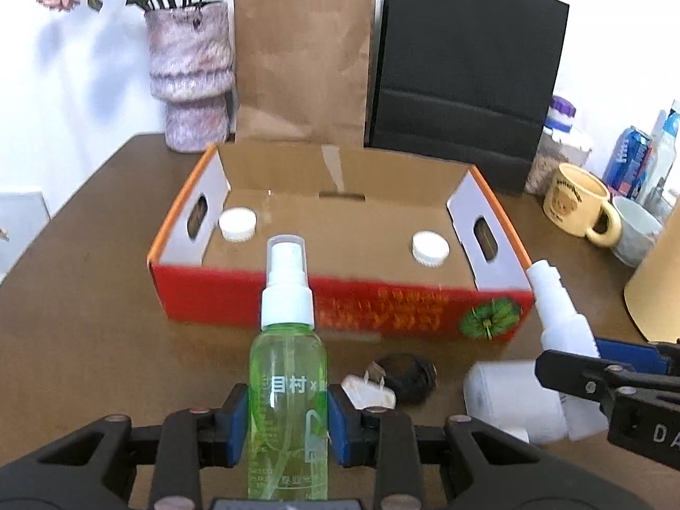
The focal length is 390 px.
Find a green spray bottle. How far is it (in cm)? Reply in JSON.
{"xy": [286, 379], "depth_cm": 13.8}
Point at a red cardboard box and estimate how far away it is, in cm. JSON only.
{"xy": [358, 206], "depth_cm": 47.3}
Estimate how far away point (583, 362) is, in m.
0.133
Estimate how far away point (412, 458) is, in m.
0.075
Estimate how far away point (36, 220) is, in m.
0.880
